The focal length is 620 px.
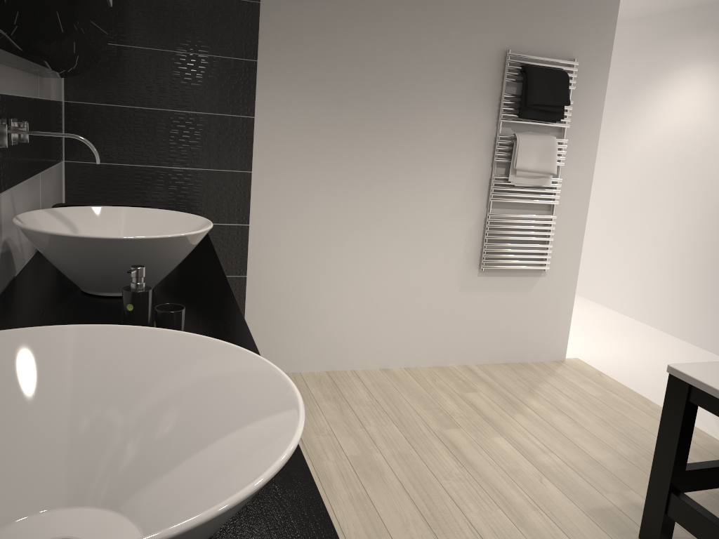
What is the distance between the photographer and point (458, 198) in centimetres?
364

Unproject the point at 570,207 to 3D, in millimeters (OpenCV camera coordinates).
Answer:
(1319, -261, 3891)

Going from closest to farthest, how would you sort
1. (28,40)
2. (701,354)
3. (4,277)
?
1. (28,40)
2. (4,277)
3. (701,354)

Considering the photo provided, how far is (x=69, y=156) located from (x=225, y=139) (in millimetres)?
737

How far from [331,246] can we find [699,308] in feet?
9.88

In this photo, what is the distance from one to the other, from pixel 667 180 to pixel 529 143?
2031 millimetres

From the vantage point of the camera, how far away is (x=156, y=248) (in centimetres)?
171

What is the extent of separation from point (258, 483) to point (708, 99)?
199 inches

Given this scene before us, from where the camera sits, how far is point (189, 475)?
0.80 metres

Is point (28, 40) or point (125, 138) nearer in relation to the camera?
point (28, 40)

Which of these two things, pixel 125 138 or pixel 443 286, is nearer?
pixel 125 138

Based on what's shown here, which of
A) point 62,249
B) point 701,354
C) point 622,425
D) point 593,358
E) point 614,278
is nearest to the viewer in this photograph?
point 62,249

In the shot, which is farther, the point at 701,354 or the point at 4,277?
the point at 701,354

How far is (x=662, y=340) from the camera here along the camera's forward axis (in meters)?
4.77

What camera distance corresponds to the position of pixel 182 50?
3.02 metres

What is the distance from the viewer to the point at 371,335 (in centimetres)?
365

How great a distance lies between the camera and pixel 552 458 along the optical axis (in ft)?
9.26

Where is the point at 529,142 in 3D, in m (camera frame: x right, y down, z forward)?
(0.99, -0.62, 3.62)

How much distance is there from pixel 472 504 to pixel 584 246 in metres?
4.04

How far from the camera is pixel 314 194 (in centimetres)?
337

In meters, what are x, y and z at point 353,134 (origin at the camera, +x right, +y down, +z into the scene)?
(-0.03, -0.62, 3.37)

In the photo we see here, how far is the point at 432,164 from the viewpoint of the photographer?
3.55 meters

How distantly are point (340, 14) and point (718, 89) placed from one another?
3042 millimetres
